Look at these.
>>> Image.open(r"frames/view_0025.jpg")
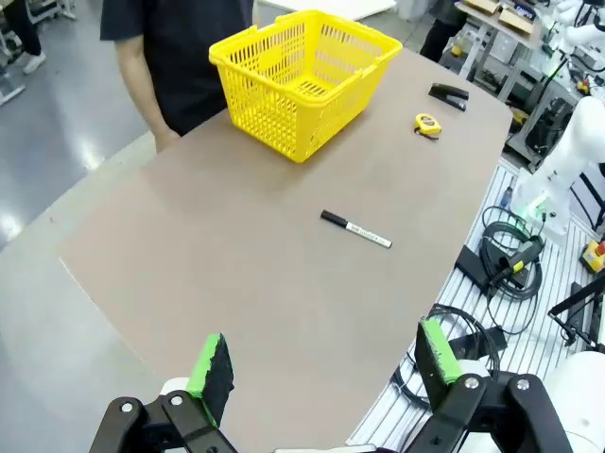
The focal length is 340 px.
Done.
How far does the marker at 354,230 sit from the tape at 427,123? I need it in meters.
roughly 0.388 metres
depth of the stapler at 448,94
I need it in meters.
roughly 0.863 metres
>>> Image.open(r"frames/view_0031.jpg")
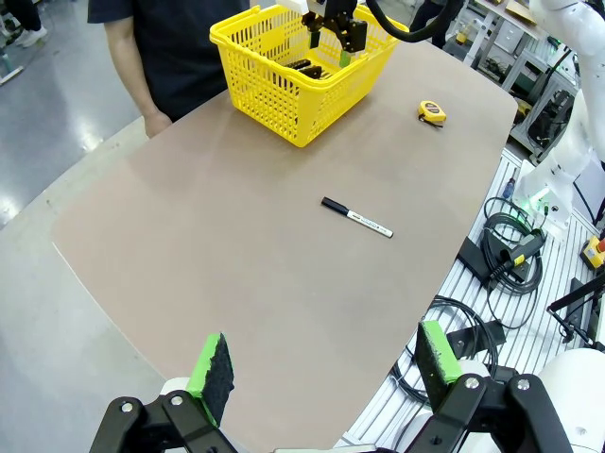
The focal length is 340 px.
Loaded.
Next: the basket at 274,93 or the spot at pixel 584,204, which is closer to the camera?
the basket at 274,93
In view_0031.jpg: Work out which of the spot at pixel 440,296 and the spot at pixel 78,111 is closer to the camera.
the spot at pixel 440,296
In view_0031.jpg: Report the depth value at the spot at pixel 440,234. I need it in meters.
roughly 0.603 metres
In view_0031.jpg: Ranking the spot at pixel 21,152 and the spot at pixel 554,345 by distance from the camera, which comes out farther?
the spot at pixel 21,152
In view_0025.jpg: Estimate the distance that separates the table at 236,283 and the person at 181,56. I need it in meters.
roughly 0.564 metres
